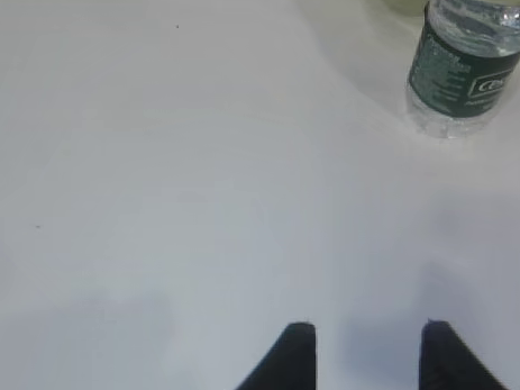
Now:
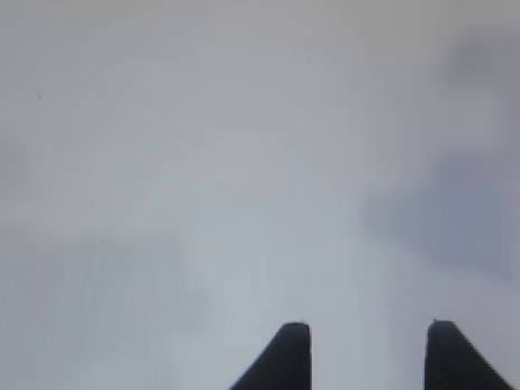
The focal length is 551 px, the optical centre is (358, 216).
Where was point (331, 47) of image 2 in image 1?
[342, 201]
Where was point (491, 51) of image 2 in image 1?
[496, 218]
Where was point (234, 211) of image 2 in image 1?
[223, 359]
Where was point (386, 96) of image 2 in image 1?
[392, 252]
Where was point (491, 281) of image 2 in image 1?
out of view
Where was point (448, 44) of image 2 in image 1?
[455, 208]
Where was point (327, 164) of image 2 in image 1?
[327, 316]
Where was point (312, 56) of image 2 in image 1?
[322, 207]
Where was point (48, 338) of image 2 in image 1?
out of view
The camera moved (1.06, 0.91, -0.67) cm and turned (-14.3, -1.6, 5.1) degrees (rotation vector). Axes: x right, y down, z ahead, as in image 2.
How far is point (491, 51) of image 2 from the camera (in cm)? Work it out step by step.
Match in image 1: (496, 218)
Lens distortion: small
Corrected for the turn = (496, 218) rotated by (14.3, 1.6, -5.1) degrees = (511, 64)
Parallax in x = 511 - 491 = 20 px
Pixels from centre = 511 - 358 = 153 px
Depth = (focal length * move right - pixels from centre * move ahead) / parallax = (551 * 1.06 - 153 * (-0.67)) / 20 = (584.06 - (-102.51)) / 20 = 686.57 / 20 = 34.3 cm
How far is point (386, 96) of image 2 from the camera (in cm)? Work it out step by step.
Match in image 1: (392, 252)
Lens distortion: small
Corrected for the turn = (392, 252) rotated by (14.3, 1.6, -5.1) degrees = (405, 109)
Parallax in x = 405 - 386 = 19 px
Pixels from centre = 405 - 358 = 47 px
Depth = (focal length * move right - pixels from centre * move ahead) / parallax = (551 * 1.06 - 47 * (-0.67)) / 19 = (584.06 - (-31.49)) / 19 = 615.55 / 19 = 32.4 cm
